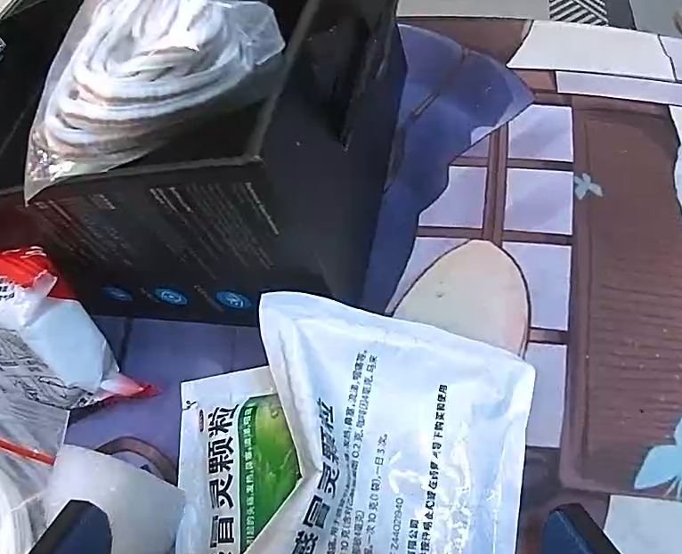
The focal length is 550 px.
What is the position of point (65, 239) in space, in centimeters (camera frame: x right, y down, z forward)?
(-7.4, -1.2, 13.5)

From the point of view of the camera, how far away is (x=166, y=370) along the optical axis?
16.7 centimetres

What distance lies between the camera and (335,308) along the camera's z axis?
131 mm

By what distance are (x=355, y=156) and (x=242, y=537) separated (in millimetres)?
107

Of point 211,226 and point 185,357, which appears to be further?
point 185,357

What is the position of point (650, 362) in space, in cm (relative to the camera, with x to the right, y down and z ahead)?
(8.4, 2.0, 13.0)

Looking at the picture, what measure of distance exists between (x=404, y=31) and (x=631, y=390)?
0.17m

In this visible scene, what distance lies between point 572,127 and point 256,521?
0.528 ft

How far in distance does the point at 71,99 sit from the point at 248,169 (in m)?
0.05

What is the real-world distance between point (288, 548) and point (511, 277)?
0.10 m

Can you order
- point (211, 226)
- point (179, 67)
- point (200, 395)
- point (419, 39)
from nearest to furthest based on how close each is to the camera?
point (179, 67) < point (211, 226) < point (200, 395) < point (419, 39)

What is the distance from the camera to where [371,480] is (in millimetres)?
109

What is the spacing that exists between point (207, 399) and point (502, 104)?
0.14 metres

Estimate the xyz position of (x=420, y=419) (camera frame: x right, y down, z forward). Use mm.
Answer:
(18, 32, 120)

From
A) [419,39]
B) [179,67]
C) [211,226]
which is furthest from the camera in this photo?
[419,39]

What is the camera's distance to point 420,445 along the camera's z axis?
0.12 metres

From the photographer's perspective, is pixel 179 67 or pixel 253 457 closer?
pixel 179 67

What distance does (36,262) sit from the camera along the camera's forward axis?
12.9 centimetres

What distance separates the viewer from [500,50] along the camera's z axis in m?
0.20

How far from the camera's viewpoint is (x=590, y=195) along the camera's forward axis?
0.16 metres

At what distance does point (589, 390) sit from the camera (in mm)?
131

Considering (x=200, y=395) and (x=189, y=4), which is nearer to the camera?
(x=189, y=4)

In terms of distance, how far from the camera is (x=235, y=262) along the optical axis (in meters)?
0.13
